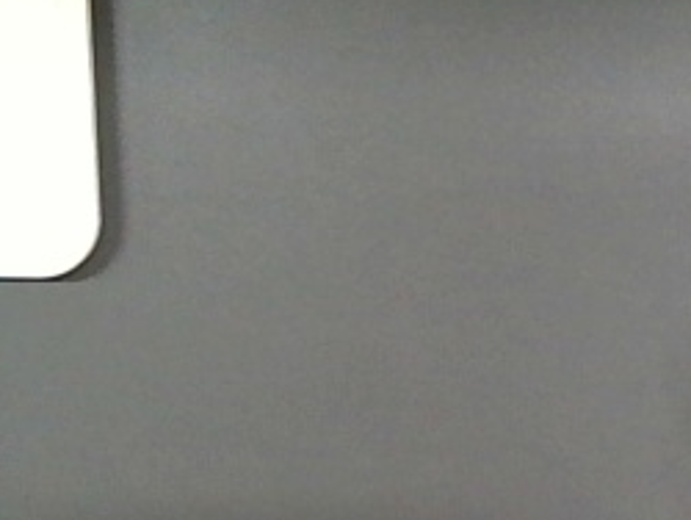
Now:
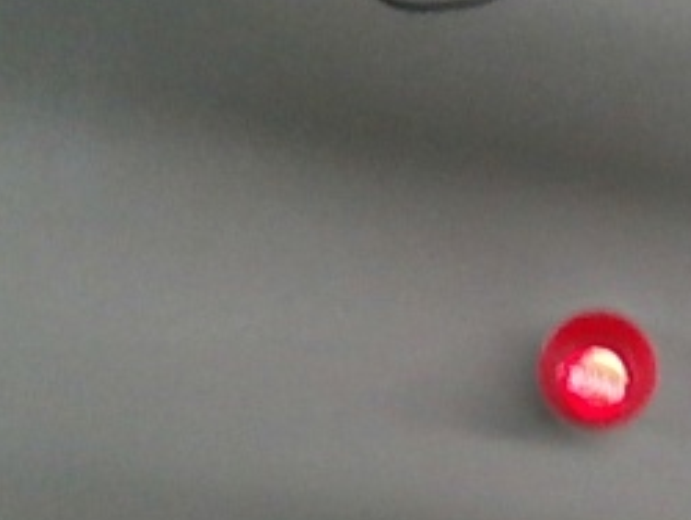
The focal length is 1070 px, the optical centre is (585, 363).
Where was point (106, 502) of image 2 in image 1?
[593, 292]
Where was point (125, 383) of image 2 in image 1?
[597, 175]
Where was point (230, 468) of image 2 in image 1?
out of view
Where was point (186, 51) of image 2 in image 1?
out of view
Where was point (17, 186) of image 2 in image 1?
[467, 0]
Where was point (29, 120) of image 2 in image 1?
out of view
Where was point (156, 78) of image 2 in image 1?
out of view
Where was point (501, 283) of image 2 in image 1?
out of view
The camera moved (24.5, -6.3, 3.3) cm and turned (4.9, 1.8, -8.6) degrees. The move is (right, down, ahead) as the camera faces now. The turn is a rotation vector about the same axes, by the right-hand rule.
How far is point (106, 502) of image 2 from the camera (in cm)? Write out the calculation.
Match in image 1: (593, 292)
Lens distortion: small
Without the rotation = (593, 292) rotated by (-4.9, -1.8, 8.6) degrees = (563, 383)
Parallax in x = 563 − 106 = 457 px
Pixels from centre = 563 − 585 = -22 px
Depth = (focal length × move right − pixels from centre × move ahead) ÷ parallax = (1070 × 24.5 − (-22) × 3.3) ÷ 457 = (26215 − (-72.6)) ÷ 457 = 26287.6 ÷ 457 = 57.5 cm
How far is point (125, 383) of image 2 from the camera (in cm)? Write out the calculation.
Match in image 1: (597, 175)
Lens distortion: small
Without the rotation = (597, 175) rotated by (-4.9, -1.8, 8.6) degrees = (584, 269)
Parallax in x = 584 − 125 = 459 px
Pixels from centre = 584 − 585 = -1 px
Depth = (focal length × move right − pixels from centre × move ahead) ÷ parallax = (1070 × 24.5 − (-1) × 3.3) ÷ 459 = (26215 − (-3.3)) ÷ 459 = 26218.3 ÷ 459 = 57.1 cm
